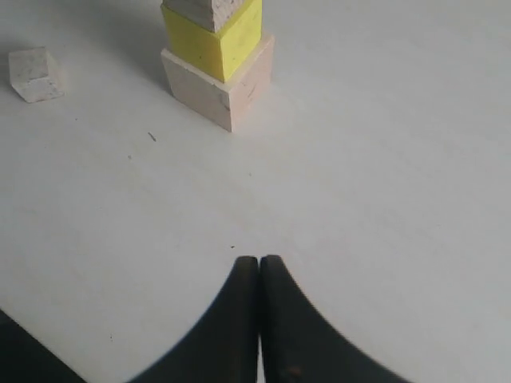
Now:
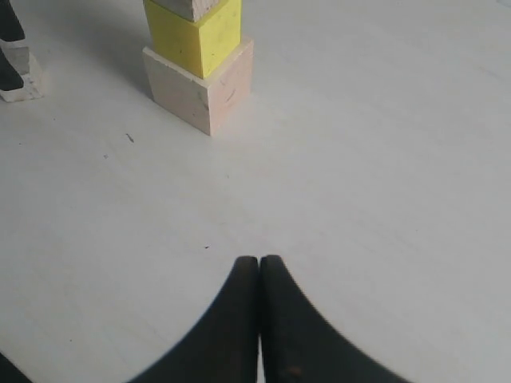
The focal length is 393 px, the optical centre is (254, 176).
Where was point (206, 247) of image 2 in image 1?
[231, 247]
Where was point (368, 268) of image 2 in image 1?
[389, 266]
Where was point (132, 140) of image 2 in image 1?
[154, 139]
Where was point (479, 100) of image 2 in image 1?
[507, 85]
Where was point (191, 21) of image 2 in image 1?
[211, 31]
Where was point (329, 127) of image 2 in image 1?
[351, 119]
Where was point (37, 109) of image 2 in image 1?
[58, 109]
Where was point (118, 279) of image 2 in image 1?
[150, 280]
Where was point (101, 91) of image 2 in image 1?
[120, 87]
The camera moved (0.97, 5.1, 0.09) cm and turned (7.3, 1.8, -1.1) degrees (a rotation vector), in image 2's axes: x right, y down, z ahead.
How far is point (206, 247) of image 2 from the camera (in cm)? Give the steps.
Same point in image 1: (231, 247)
Lens distortion: small
With the camera's turn undone = (231, 247) rotated by (-7.3, -1.8, 1.1) degrees = (216, 300)
Parallax in y = 300 - 247 = 53 px
Pixels from centre = 300 - 176 = 124 px
Depth = (focal length * move down - pixels from centre * move ahead) / parallax = (393 * 5.1 - 124 * 0.09) / 53 = (2004.3 - 11.16) / 53 = 1993.14 / 53 = 37.6 cm
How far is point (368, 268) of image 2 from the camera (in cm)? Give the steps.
Same point in image 1: (389, 266)
Lens distortion: small
With the camera's turn undone = (389, 266) rotated by (-7.3, -1.8, 1.1) degrees = (378, 322)
Parallax in y = 322 - 268 = 54 px
Pixels from centre = 322 - 176 = 146 px
Depth = (focal length * move down - pixels from centre * move ahead) / parallax = (393 * 5.1 - 146 * 0.09) / 54 = (2004.3 - 13.14) / 54 = 1991.16 / 54 = 36.9 cm
